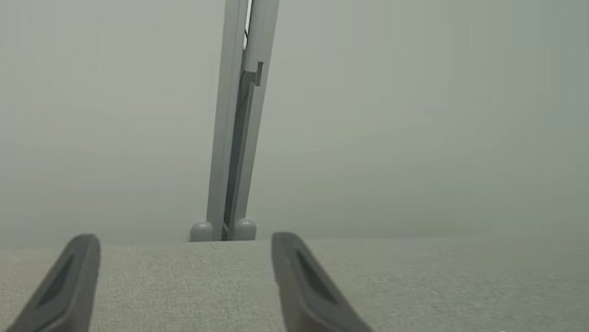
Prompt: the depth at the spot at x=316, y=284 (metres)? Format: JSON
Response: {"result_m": 0.089}

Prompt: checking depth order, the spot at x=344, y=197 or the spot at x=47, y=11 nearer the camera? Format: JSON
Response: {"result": "spot at x=47, y=11"}

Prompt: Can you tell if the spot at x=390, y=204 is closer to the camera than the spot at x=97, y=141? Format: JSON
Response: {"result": false}

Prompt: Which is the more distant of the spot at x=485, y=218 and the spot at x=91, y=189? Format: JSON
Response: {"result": "spot at x=485, y=218"}

